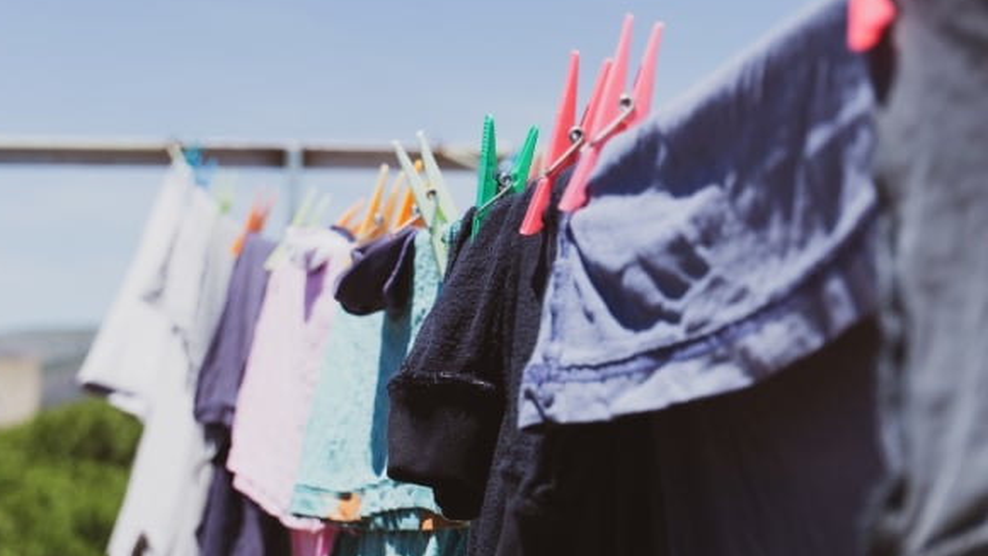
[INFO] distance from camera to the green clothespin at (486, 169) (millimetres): 1381
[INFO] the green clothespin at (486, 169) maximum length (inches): 3
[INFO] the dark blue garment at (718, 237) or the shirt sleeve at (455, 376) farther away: shirt sleeve
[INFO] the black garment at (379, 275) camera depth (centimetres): 152
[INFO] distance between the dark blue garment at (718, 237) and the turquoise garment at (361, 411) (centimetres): 62
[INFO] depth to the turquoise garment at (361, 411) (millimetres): 1586
